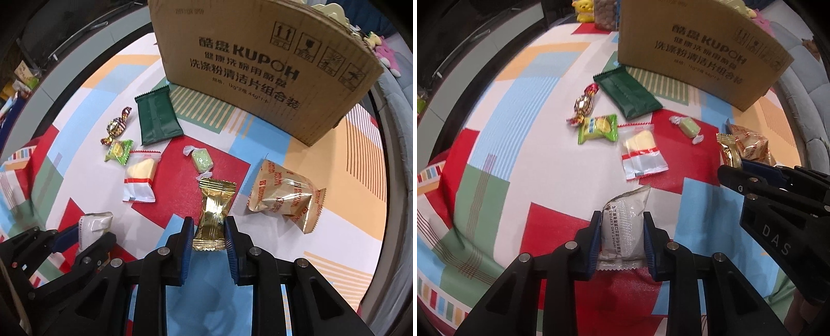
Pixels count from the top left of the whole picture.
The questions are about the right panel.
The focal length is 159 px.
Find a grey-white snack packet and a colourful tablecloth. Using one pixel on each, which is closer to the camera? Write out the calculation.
Grey-white snack packet: at (624, 224), depth ≈ 9.7 cm
Colourful tablecloth: at (494, 160), depth ≈ 15.8 cm
Comparison: 9.7 < 15.8
Answer: grey-white snack packet
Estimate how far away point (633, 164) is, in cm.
15.8
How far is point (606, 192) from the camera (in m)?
0.15
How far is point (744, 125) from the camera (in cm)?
19.3
